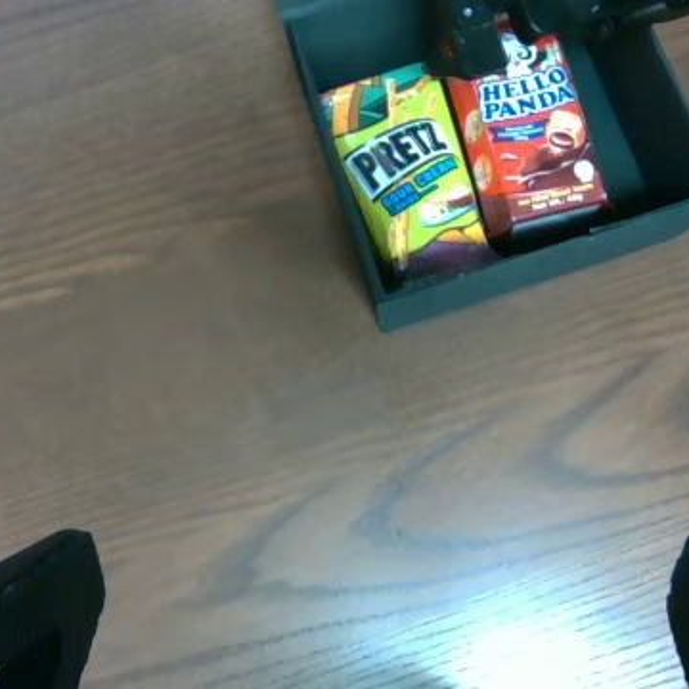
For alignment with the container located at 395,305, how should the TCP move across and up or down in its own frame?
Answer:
Right: 8 mm, down: 56 mm
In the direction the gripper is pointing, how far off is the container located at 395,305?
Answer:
About 241 mm
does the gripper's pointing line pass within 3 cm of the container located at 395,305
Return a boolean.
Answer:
False
